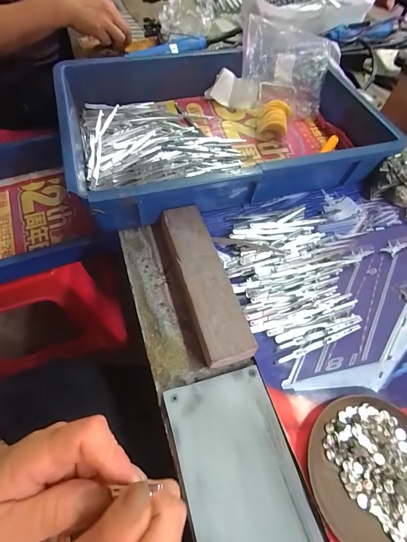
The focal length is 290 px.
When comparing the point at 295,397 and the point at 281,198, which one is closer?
the point at 295,397

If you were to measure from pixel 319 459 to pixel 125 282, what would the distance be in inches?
30.99

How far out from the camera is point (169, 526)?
0.547 feet

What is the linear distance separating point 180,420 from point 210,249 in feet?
0.562

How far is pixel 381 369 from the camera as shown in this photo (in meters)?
0.317

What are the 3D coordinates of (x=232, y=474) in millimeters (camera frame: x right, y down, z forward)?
(24, 167, 255)

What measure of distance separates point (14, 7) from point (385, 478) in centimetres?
85.3

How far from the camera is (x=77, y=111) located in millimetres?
460

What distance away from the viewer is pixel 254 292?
0.327 metres

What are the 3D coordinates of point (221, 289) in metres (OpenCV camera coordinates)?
(0.019, 0.018, 0.310)

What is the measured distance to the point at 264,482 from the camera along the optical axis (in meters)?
0.253

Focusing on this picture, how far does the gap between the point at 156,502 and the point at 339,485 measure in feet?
0.569

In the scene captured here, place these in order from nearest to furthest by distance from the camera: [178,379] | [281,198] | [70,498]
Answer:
[70,498] → [178,379] → [281,198]

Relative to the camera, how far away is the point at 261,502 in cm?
24.6

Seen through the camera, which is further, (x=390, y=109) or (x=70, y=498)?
(x=390, y=109)

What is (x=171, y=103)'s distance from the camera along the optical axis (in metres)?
0.499

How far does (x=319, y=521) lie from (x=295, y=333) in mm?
151

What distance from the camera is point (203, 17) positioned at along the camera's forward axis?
53.9 centimetres

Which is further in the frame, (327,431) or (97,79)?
(97,79)

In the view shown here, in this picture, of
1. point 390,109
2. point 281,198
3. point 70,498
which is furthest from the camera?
point 390,109

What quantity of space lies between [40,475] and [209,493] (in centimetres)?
13.6

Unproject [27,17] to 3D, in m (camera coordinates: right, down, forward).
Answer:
(-0.330, -0.475, 0.511)

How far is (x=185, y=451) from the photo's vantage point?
26.3cm
